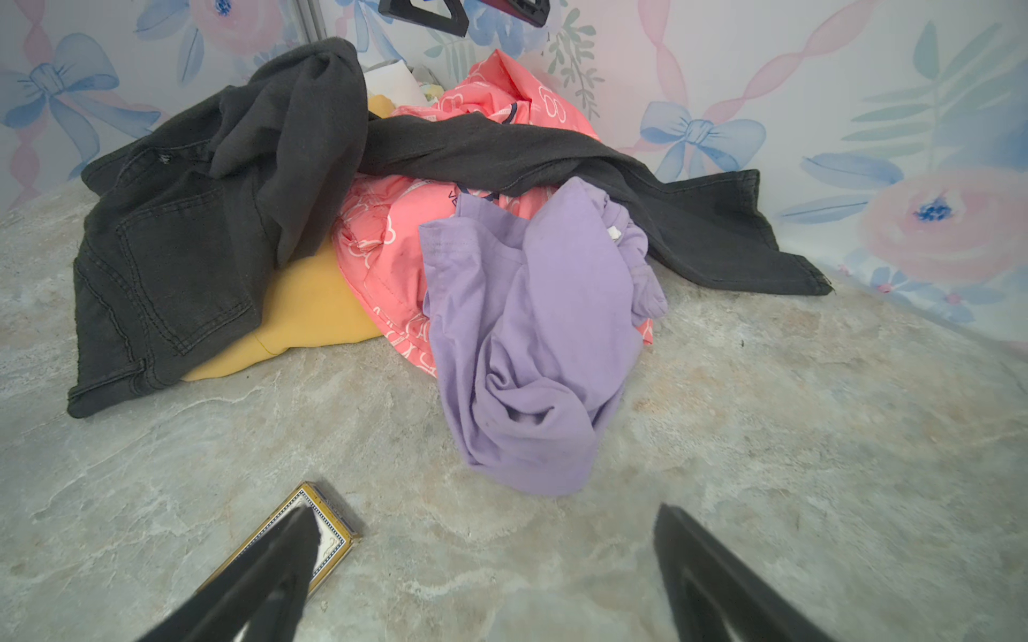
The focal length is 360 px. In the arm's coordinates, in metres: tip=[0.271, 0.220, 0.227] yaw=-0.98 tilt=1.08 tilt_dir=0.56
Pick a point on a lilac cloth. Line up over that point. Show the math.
Lilac cloth: at (544, 292)
Going straight down, the gripper lands at: (468, 565)
Error right in the image ≈ 0.057 m
Error up in the image ≈ 0.175 m
Image right, in the arm's axes = (cos(yaw), sin(yaw)) = (cos(-0.98), sin(-0.98)) = (0.557, -0.830)
Image up, in the arm's axes = (-sin(yaw), cos(yaw)) = (0.830, 0.557)
Move = error right × image right + error up × image up = 0.057 × (0.557, -0.830) + 0.175 × (0.830, 0.557) = (0.177, 0.050) m
Goal = tip + move = (0.271, 0.220) + (0.177, 0.050) = (0.448, 0.270) m
Length of the move = √(0.177² + 0.050²) = 0.184 m
Lined up already (within 0.02 m)? 0.184 ≥ 0.02, so no
